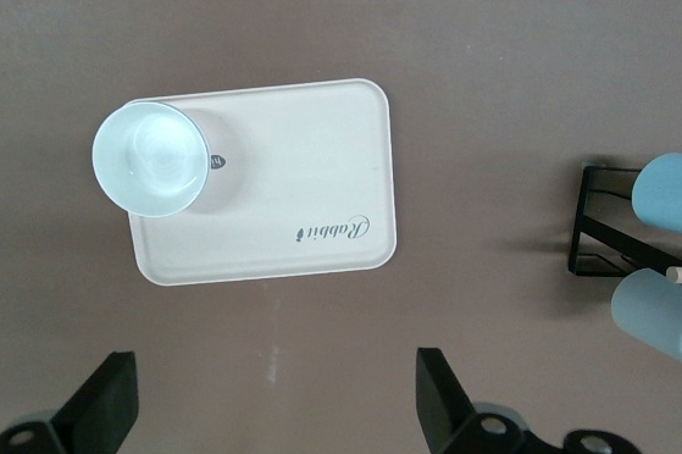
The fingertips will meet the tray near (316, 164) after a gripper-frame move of 1.8 cm to the right, 4.7 cm up and 37.7 cm forward.
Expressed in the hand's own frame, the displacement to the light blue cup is 33.9 cm to the right, 2.7 cm up and 27.3 cm forward.
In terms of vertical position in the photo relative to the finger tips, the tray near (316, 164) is further up.
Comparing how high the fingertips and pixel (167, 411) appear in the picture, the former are higher.
